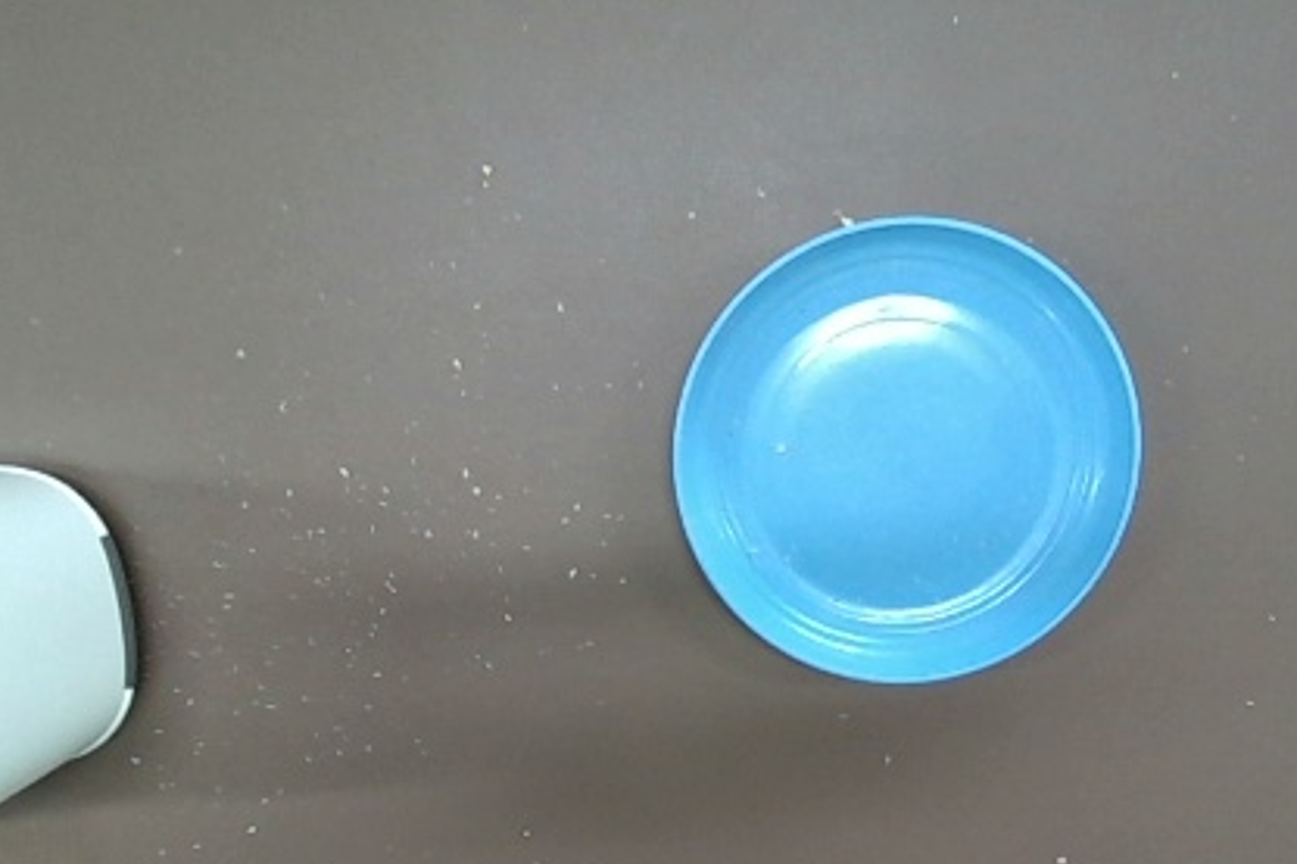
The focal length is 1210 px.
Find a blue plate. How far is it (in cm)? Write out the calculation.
Position in the image: (908, 419)
Opposite edges: (675, 450), (1139, 450)
Size in pixels = 1139 - 675 = 464 px
Actual size ~ 19.8 cm
Depth = focal length * actual size / size in pixels = 1210 * 19.8 / 464 = 51.6 cm
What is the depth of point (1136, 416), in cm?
50.6
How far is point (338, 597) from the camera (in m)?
0.552
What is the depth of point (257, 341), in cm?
52.8
